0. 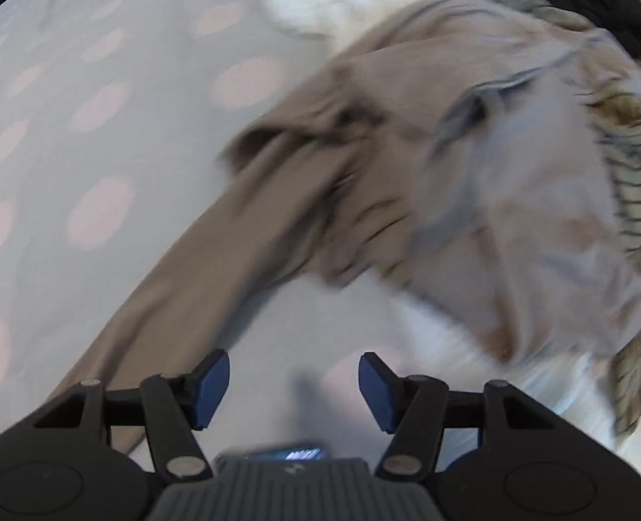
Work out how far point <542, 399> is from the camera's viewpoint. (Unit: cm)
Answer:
15.2
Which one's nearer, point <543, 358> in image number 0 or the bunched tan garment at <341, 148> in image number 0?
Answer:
point <543, 358> in image number 0
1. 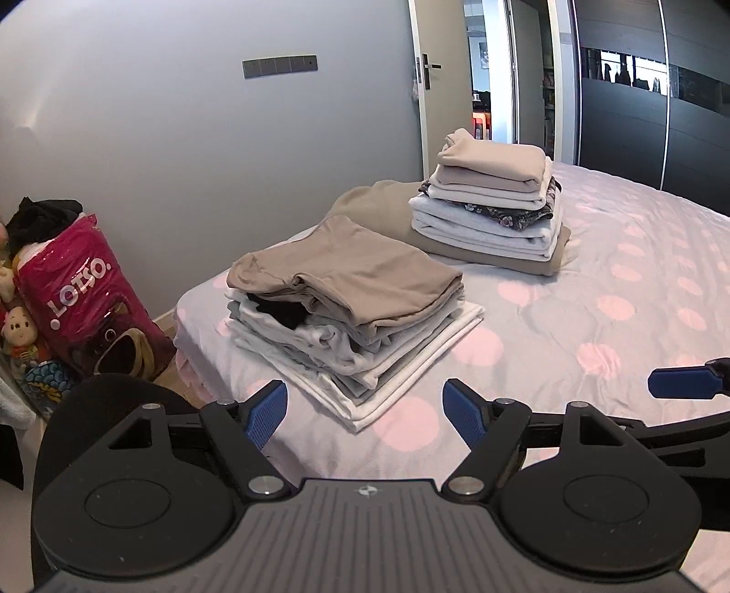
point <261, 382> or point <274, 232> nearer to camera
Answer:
point <261, 382>
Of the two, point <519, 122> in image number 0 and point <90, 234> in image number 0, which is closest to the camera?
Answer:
point <519, 122> in image number 0
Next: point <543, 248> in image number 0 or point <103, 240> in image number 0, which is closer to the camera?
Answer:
point <543, 248> in image number 0
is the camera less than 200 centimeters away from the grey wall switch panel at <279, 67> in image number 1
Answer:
yes
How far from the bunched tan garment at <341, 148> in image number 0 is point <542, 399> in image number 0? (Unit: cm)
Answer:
18.9
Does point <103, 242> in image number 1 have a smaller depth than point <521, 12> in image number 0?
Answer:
no
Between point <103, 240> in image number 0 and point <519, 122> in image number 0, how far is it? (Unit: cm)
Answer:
32.0
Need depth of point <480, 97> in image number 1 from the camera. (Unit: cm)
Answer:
327.5
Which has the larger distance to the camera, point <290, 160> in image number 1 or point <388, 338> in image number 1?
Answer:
point <290, 160> in image number 1
